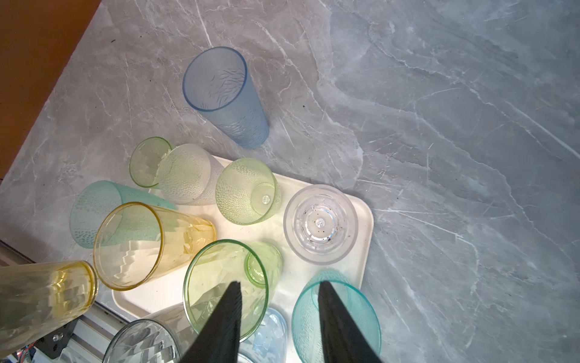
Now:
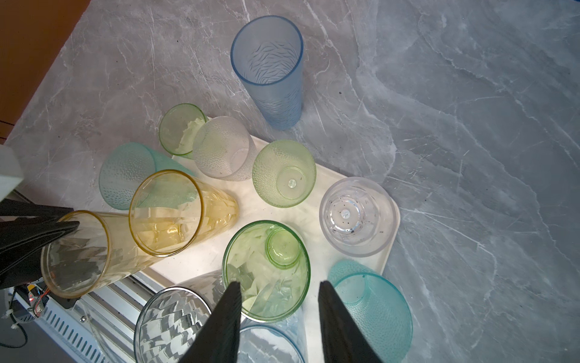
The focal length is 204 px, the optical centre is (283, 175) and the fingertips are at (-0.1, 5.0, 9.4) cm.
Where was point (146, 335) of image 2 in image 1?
out of view
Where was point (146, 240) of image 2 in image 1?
[112, 275]
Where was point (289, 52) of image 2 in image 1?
[242, 77]
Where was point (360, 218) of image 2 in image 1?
[335, 225]
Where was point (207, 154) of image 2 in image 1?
[176, 182]
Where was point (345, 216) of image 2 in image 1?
[320, 225]
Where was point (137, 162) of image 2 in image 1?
[106, 199]
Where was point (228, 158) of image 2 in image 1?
[202, 183]
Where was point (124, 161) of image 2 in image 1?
[94, 200]
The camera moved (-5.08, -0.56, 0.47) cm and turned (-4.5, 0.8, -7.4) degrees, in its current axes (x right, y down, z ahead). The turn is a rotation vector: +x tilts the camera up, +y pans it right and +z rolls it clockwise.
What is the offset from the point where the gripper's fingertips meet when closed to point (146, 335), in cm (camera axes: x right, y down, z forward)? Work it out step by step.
In image 1: out of view, so can't triangulate
Depth by eye ≈ 19.5 cm
Right of the camera ≈ -13.1 cm
Down from the camera ≈ 14.3 cm
Offset = (right, down, depth) - fingertips = (-13.1, 14.3, 19.5) - (-0.1, 5.0, 9.4) = (-13.0, 9.3, 10.1) cm
Would the fingertips close on that exact spot? no
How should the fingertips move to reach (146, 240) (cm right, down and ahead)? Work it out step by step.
In image 1: (112, 275)
Lens distortion: small
With the camera's turn undone = (112, 275) rotated by (4.5, -0.8, 7.4) degrees = (102, 235)
Shift in x = 102 - 146 = -44 px
Pixels from centre = 102 - 283 = -181 px
Depth = (focal length · move right - pixels from centre · move ahead) / shift = (204 · (-5.08) - (-181) · 0.47) / (-44) = (-1036.32 - (-85.07)) / (-44) = -951.25 / (-44) = 21.6 cm
Right of the camera ≈ -14.4 cm
Down from the camera ≈ 6.4 cm
Offset = (right, down, depth) - fingertips = (-14.4, 6.4, 21.6) - (-0.1, 5.0, 9.4) = (-14.3, 1.4, 12.2) cm
Would the fingertips close on that exact spot? no
